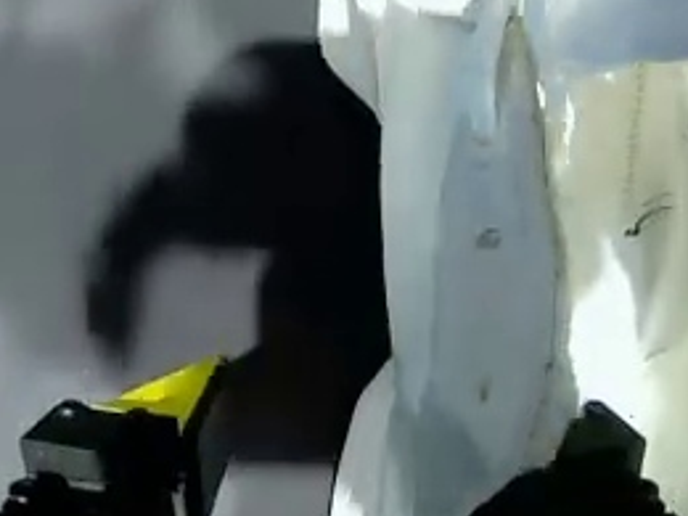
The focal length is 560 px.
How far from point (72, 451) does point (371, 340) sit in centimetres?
10.7

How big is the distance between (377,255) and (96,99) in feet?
0.337

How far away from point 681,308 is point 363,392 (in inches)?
4.21

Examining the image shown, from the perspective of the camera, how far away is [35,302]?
168 millimetres

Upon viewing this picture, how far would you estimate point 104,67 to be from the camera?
163mm

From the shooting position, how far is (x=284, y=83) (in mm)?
166

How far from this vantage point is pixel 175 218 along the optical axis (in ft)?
0.550

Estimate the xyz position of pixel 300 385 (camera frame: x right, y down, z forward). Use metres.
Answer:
(-0.014, 0.040, 0.173)

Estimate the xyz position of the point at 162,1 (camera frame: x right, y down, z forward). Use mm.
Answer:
(-60, -81, 161)

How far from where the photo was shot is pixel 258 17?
16.3 centimetres

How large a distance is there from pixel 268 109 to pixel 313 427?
10.1cm

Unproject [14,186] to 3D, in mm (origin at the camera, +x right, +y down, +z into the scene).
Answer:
(-111, -20, 165)

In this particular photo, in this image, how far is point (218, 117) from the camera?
166 millimetres

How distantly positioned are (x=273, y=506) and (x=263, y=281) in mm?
77

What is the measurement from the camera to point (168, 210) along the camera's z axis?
16.7 centimetres

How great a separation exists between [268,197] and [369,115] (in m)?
0.040

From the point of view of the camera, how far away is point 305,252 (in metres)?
0.170

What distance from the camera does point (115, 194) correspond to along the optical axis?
166 millimetres
